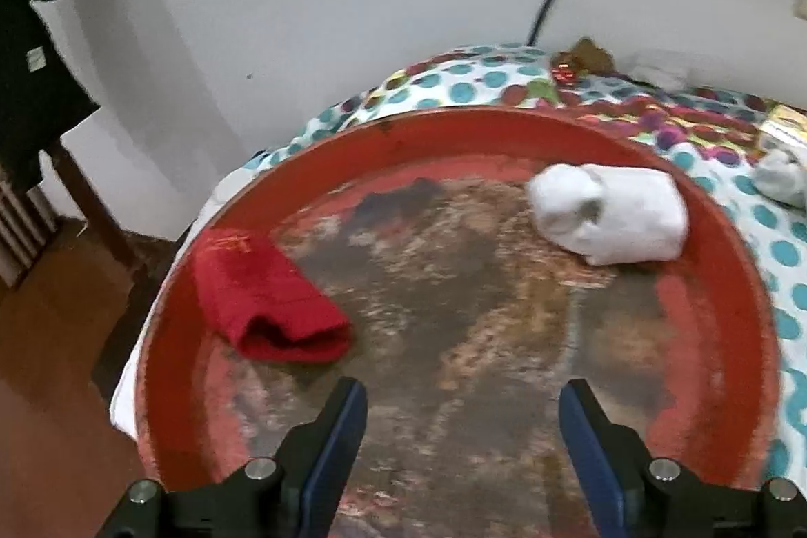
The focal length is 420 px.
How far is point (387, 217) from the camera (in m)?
0.29
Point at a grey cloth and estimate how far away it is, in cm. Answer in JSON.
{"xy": [777, 176], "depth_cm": 24.8}
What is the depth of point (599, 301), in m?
0.22
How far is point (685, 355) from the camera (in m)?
0.19
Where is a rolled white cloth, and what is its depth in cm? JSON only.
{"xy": [610, 213], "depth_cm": 21.0}
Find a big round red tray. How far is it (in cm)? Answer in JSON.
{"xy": [761, 292], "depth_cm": 16.8}
